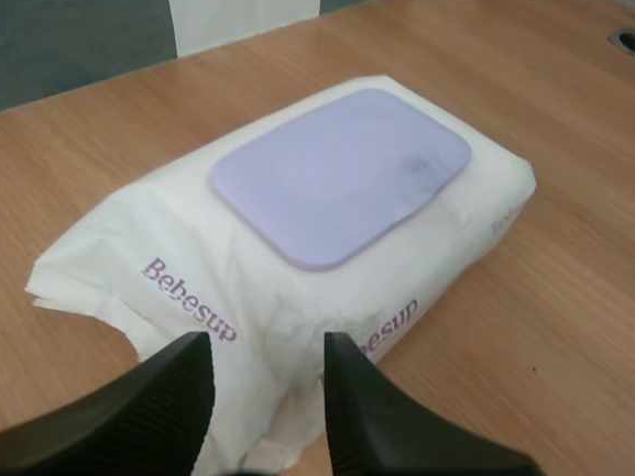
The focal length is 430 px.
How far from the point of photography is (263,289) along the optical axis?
0.144 metres

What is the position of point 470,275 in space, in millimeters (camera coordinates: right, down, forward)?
(88, 22, 247)

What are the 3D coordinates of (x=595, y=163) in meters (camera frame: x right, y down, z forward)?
(0.218, -0.059, 0.334)

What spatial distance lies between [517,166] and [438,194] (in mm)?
56

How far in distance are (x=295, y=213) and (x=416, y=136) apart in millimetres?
74

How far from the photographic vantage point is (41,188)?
234 mm

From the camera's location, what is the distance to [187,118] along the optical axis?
288 millimetres

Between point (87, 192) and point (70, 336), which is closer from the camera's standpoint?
point (70, 336)

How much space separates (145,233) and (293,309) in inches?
2.58

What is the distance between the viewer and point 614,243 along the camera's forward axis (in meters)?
0.283

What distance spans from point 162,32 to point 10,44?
0.099 metres

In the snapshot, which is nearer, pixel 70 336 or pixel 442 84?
pixel 70 336

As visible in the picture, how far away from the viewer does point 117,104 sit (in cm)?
28.5

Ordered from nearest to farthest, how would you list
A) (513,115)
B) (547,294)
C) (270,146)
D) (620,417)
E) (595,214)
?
(270,146) < (620,417) < (547,294) < (595,214) < (513,115)

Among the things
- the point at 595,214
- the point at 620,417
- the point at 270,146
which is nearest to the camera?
the point at 270,146

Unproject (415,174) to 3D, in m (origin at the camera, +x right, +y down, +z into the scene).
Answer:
(0.040, -0.026, 0.177)

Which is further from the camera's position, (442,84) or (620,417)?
(442,84)

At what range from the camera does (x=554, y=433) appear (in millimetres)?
200

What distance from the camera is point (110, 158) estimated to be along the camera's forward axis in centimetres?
25.5

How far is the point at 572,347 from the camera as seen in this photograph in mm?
230

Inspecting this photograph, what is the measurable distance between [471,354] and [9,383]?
0.210 m

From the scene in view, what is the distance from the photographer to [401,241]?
0.161 m

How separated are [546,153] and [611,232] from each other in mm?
78
